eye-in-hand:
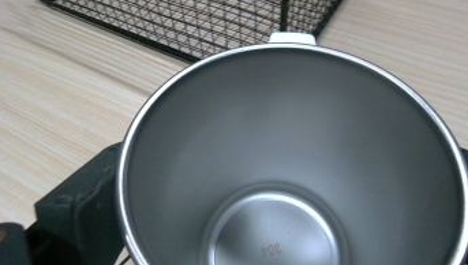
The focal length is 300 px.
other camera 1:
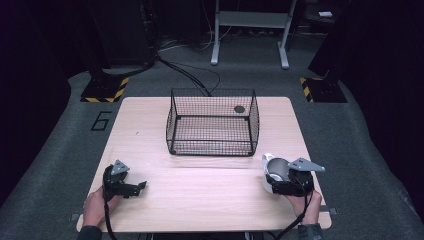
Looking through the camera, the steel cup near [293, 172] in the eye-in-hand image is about 10.0 cm away.
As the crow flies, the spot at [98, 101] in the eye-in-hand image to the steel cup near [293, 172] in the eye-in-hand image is 21.2 cm.
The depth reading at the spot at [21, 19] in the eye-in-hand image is 34.1 cm.
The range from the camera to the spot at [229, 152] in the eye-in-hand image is 9.5 cm.
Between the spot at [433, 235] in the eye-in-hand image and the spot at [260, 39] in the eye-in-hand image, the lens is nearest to the spot at [433, 235] in the eye-in-hand image.
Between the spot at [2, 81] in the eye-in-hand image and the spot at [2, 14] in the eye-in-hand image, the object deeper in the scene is the spot at [2, 14] in the eye-in-hand image.
